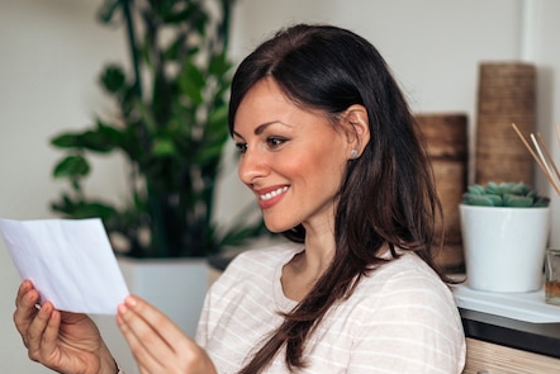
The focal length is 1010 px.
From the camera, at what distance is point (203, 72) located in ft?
9.95

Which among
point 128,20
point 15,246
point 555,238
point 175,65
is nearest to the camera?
point 15,246

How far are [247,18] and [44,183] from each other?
0.95 metres

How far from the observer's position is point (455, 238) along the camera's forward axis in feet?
6.91

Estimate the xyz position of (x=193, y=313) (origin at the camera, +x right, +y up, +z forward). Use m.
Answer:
(-0.26, -0.37, 3.01)

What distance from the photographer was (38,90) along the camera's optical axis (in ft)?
11.8

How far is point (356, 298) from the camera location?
152 centimetres

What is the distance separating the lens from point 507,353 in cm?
147

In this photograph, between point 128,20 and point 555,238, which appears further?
point 128,20

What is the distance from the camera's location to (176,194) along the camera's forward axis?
10.4 feet

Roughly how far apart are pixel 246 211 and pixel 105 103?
0.66 metres

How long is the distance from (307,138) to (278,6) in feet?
6.60

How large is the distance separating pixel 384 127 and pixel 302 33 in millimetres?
211

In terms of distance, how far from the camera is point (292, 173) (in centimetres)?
158

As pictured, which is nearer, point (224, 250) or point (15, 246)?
point (15, 246)

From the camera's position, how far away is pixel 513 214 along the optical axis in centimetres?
177

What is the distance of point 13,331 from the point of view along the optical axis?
11.6ft

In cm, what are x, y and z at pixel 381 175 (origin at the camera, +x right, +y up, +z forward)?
(16, 2, 163)

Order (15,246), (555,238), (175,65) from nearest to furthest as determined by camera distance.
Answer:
(15,246)
(555,238)
(175,65)

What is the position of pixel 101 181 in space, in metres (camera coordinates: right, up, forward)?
(-0.65, 0.02, 3.71)

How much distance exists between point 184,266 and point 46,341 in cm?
137

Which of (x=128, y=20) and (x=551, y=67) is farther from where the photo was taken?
(x=128, y=20)

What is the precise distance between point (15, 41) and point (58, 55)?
154 mm
